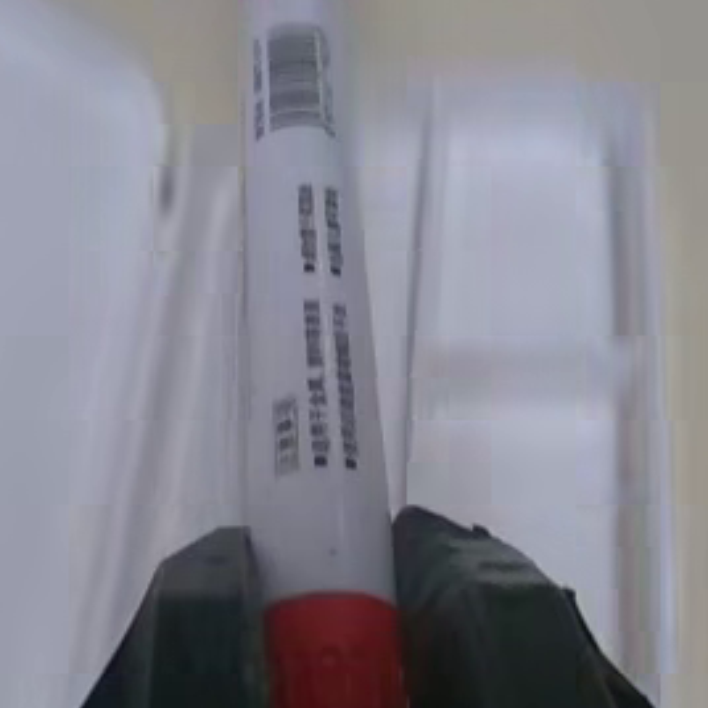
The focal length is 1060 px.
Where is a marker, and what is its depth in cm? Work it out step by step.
Position in the image: (318, 495)
Edge pixels: (246, 485), (383, 473)
Span in pixels = sqrt((383 - 246)**2 + (485 - 473)**2) = 138 px
True span ~ 1.3 cm
Depth = focal length * true span / span in pixels = 1060 * 1.3 / 138 = 10.0 cm
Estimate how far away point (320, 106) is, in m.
0.123
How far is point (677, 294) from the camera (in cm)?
18.4
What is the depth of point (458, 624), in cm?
7.4
